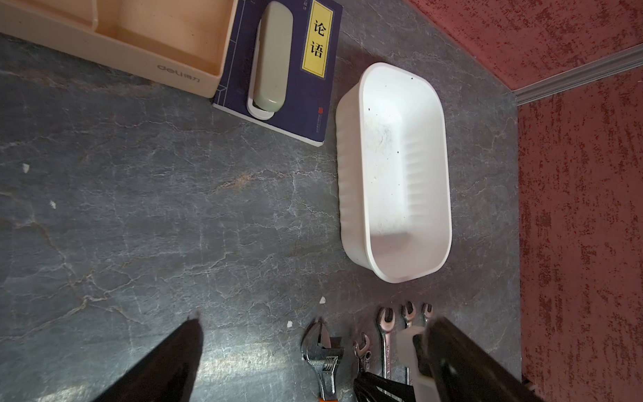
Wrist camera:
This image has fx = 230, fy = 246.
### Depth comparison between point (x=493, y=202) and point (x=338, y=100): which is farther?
point (x=493, y=202)

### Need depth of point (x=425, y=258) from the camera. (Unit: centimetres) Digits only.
34.6

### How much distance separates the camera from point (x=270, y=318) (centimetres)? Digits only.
26.1

